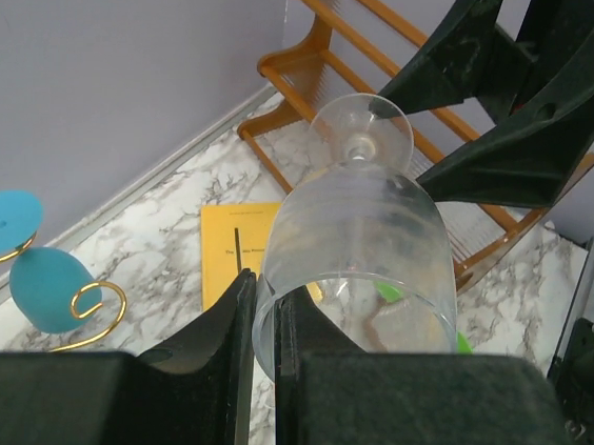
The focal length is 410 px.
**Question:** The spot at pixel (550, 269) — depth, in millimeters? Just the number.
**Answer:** 733

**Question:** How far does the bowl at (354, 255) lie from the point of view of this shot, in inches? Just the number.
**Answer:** 5.2

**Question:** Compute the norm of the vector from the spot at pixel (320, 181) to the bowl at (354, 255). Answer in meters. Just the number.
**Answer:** 0.044

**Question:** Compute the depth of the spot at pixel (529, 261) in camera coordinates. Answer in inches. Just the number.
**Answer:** 29.1

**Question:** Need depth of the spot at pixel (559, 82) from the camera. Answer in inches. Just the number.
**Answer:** 7.4

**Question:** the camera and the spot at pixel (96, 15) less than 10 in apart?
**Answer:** no

